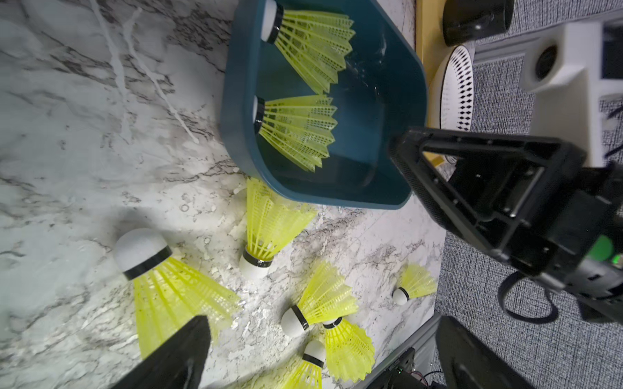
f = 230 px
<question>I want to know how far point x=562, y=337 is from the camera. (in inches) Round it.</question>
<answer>about 20 inches</answer>
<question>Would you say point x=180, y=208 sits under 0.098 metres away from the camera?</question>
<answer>no</answer>
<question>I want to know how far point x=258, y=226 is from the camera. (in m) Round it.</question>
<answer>about 0.18 metres</answer>
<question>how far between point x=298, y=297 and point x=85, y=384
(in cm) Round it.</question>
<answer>about 18 centimetres</answer>
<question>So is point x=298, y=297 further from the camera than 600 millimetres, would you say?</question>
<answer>no</answer>
